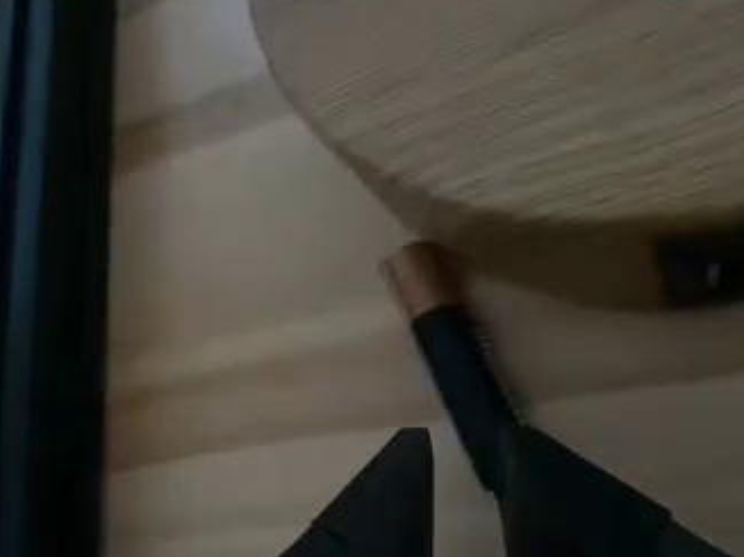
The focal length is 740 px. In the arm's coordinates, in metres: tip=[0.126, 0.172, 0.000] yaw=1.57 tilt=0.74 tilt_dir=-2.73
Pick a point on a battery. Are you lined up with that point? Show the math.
Battery: pixel (449, 351)
Spot straight below the gripper: (475, 471)
Gap right in the image ≈ -0.002 m
Gap up in the image ≈ 0.019 m
Image right, in the arm's axes = (cos(yaw), sin(yaw)) = (cos(1.57), sin(1.57)) = (0.001, 1.000)
Image up, in the arm's axes = (-sin(yaw), cos(yaw)) = (-1.000, 0.001)
Move = gap right × image right + gap up × image up = -0.002 × (0.001, 1.000) + 0.019 × (-1.000, 0.001) = (-0.019, -0.002) m
New position = tip + move = (0.126, 0.172) + (-0.019, -0.002) = (0.107, 0.170) m
Distance to move = √((-0.019)² + (-0.002)²) = 0.019 m
Lined up (within 0.02 m)? 0.019 < 0.02, so yes
